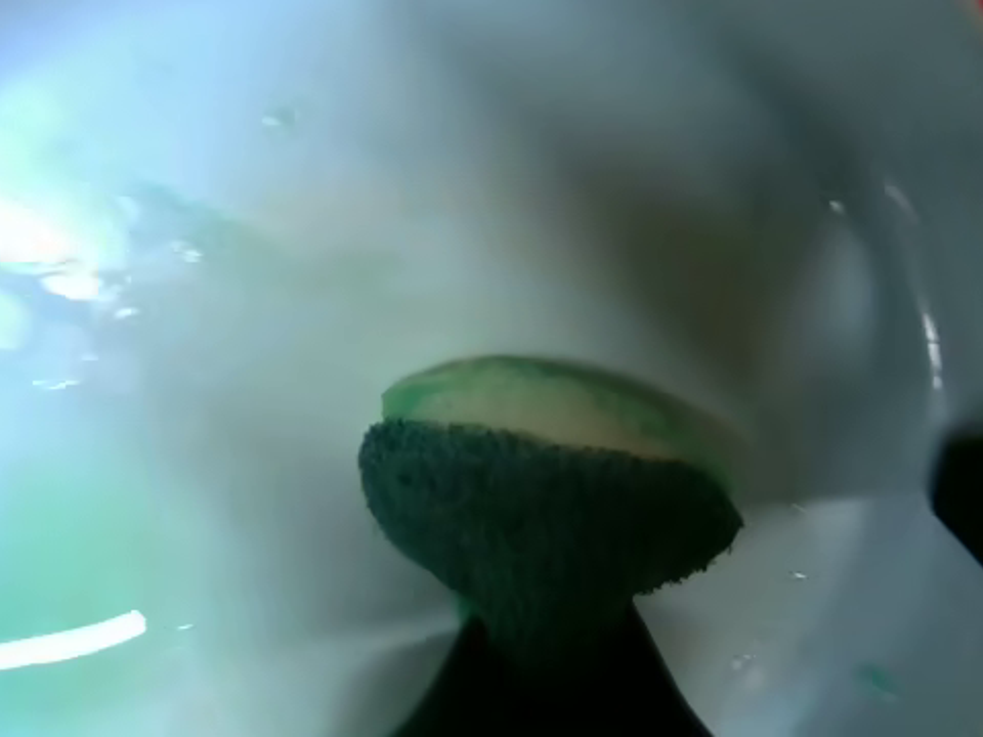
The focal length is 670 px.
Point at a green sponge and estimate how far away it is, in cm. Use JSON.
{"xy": [541, 480], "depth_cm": 7.1}
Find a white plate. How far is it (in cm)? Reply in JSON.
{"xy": [717, 197], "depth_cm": 8.6}
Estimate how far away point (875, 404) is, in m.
0.103
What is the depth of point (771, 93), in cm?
8.3
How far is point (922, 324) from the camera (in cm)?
10.3
